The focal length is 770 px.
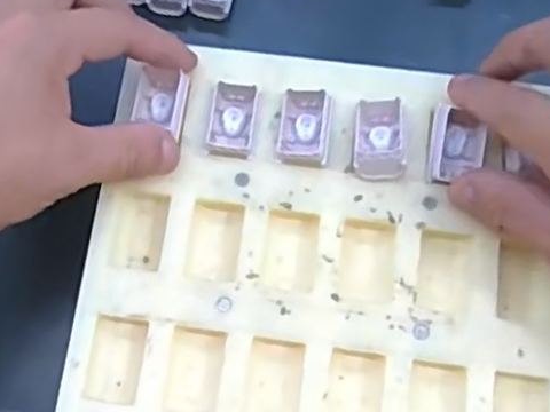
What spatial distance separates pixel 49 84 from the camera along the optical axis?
0.28 m

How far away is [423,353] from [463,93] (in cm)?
10.8

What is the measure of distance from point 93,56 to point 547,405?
0.732ft

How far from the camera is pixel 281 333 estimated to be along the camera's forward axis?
0.31 meters

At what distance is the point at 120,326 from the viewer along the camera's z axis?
0.32 meters

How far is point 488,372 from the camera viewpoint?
310 mm

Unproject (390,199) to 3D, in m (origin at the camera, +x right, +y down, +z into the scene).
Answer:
(0.047, -0.002, 0.332)

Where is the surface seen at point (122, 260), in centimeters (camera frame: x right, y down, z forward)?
(-6.6, 2.3, 32.3)

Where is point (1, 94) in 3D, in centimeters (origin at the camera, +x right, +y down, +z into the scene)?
(-9.5, -3.9, 26.0)

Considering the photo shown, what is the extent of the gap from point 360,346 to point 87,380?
0.11 m

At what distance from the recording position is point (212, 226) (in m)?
0.33

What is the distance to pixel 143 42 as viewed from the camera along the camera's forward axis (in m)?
0.31

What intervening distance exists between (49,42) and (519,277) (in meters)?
0.21

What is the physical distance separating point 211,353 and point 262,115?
106mm

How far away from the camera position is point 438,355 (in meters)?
0.31

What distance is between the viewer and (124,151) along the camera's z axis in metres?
0.30

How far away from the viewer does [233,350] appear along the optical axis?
1.011 feet
